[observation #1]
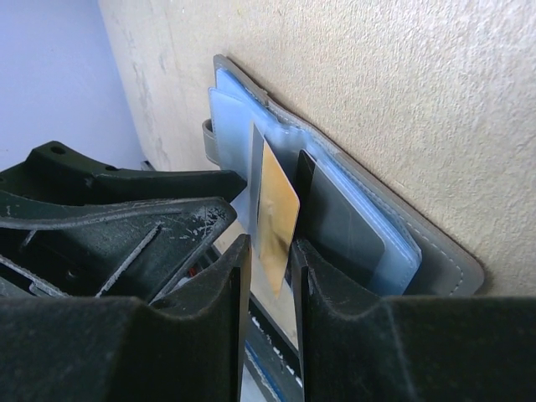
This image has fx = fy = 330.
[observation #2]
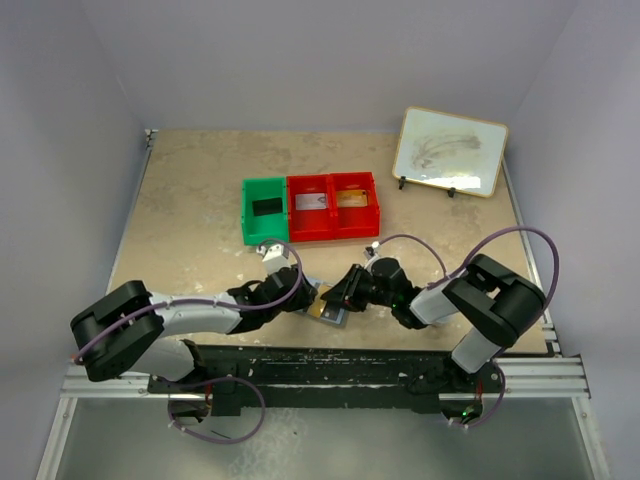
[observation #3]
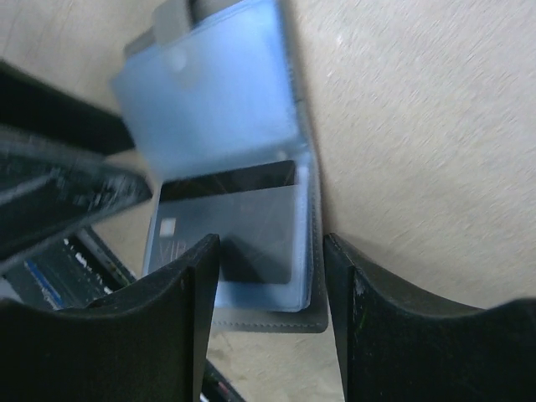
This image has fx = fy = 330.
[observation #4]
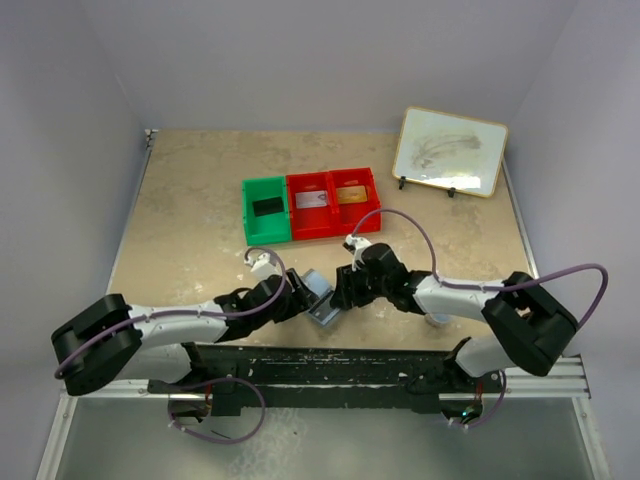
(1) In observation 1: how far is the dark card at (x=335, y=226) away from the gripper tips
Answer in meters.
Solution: approx. 0.04m
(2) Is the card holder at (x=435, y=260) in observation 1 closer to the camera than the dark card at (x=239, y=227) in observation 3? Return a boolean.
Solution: true
